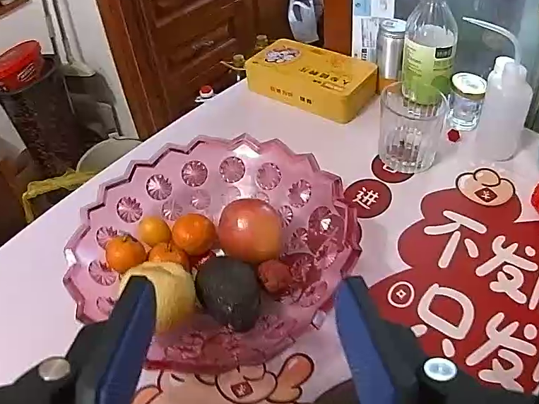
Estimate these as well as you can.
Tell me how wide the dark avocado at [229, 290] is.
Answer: 6.1 cm
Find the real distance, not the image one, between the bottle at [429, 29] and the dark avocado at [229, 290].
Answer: 40.9 cm
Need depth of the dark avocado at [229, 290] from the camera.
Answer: 35.5 cm
